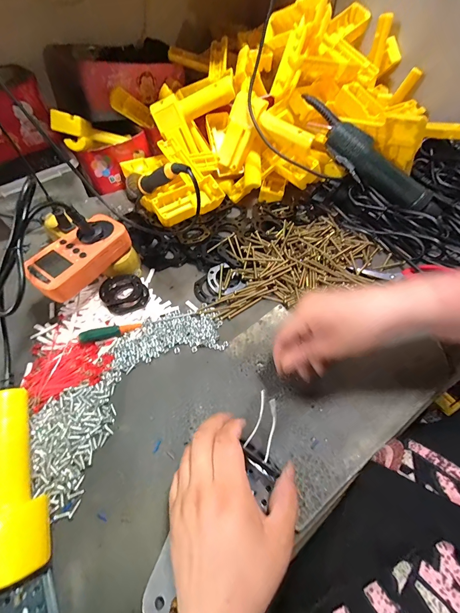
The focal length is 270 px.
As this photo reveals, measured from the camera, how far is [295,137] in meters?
0.446

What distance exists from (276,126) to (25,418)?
1.727ft

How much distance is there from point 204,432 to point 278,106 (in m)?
0.521

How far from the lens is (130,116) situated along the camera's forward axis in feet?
1.656

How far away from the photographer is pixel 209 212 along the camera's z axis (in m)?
0.473

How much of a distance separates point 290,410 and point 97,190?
519 millimetres

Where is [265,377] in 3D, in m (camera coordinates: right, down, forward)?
(0.041, 0.082, 0.315)

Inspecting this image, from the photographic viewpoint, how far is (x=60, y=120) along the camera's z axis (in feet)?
1.400

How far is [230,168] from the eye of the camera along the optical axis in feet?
1.601

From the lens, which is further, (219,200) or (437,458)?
(219,200)

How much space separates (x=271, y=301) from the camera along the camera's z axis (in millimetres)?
383

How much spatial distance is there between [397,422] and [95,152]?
611 millimetres

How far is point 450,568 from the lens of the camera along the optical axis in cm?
16.5

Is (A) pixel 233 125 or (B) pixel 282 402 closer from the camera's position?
(B) pixel 282 402

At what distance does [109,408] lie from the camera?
305 mm

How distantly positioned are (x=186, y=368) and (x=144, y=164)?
0.420 meters

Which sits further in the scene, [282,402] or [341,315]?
[282,402]

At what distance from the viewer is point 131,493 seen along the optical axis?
0.265 metres

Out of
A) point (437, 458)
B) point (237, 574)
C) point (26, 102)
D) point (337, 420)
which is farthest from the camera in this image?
point (26, 102)

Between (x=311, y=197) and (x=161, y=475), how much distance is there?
48.1 centimetres

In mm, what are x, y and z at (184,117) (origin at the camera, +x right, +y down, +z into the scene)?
(-81, -334, 482)

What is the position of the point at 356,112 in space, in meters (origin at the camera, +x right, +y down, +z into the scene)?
(0.209, -0.322, 0.454)

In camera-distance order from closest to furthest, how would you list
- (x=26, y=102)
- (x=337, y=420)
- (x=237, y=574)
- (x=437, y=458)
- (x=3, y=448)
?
(x=237, y=574)
(x=437, y=458)
(x=3, y=448)
(x=337, y=420)
(x=26, y=102)
